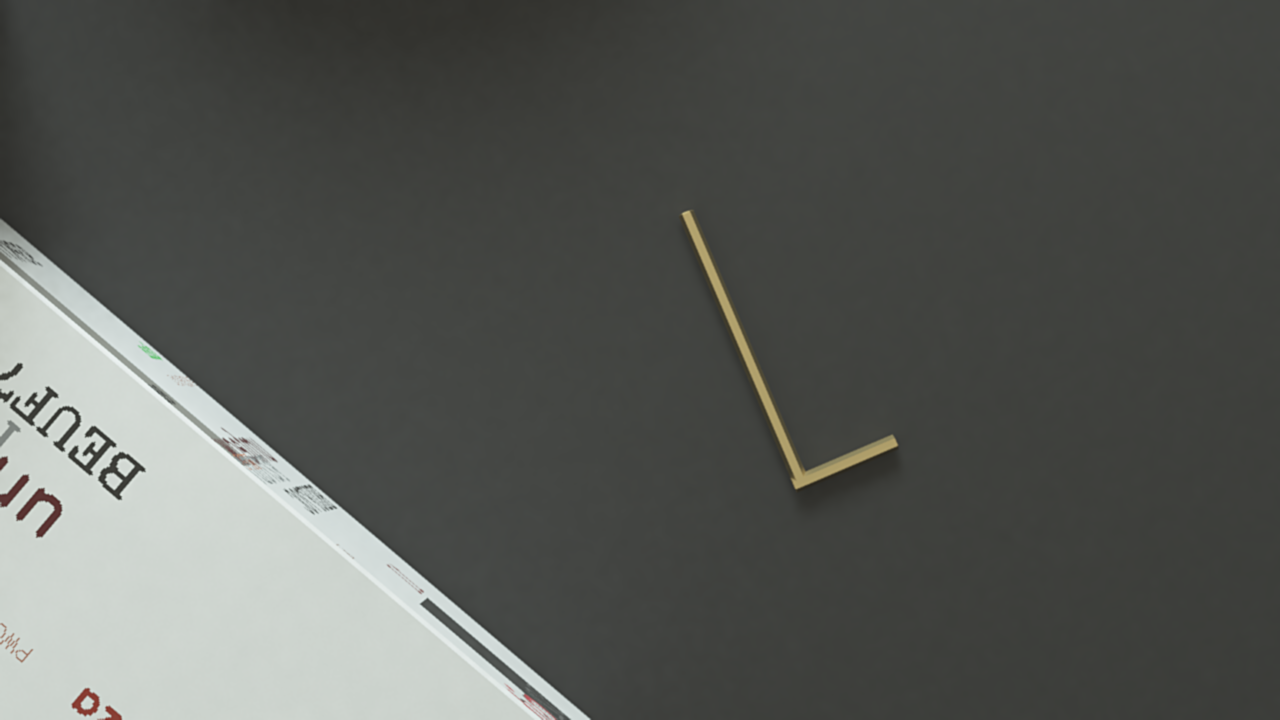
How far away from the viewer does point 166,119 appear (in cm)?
67.8

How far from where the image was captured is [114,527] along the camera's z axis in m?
0.60

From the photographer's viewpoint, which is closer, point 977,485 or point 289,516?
point 289,516

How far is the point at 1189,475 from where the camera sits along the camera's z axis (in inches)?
26.61

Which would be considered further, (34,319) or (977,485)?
(977,485)

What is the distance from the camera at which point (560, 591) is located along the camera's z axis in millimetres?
675

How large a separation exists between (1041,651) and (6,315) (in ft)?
0.79

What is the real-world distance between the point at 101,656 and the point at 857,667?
0.17 m

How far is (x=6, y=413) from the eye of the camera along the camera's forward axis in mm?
600

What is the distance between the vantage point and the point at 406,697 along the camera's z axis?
23.59 inches

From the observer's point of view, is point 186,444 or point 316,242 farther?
point 316,242

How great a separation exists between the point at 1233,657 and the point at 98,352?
0.855 feet

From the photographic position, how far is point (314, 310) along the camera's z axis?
2.220 feet

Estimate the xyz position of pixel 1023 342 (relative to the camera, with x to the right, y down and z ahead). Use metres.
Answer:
(0.086, -0.004, 0.677)

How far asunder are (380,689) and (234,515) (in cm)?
4.5

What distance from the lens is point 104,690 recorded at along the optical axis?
59.9 cm

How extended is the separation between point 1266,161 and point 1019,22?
64 millimetres

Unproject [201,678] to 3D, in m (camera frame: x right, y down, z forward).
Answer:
(-0.087, 0.063, 0.599)

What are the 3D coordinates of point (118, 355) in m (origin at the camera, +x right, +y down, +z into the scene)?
(-0.105, -0.001, 0.609)

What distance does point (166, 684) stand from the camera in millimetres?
599

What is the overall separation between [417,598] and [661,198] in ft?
0.37
